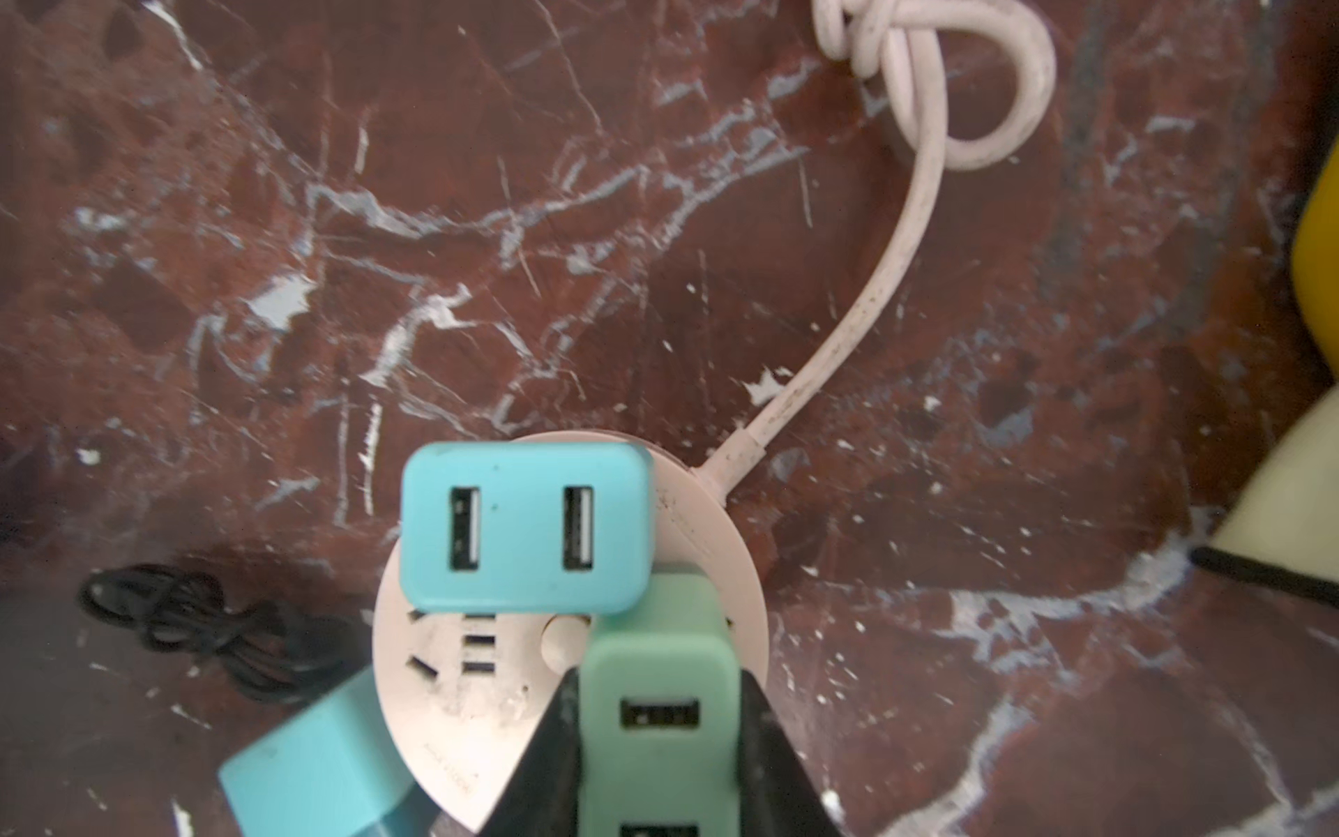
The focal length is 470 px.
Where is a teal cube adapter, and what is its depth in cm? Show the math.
Position in the image: (527, 524)
Edge pixels: (402, 528), (653, 528)
Span in pixels = 653 − 402 = 251 px
Physical span ≈ 4.1 cm
Distance from the camera = focal length × physical span / span in pixels = 470 × 4.1 / 251 = 7.7 cm
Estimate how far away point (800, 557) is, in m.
0.147
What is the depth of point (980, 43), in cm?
14.9
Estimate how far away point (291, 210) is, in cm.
15.3
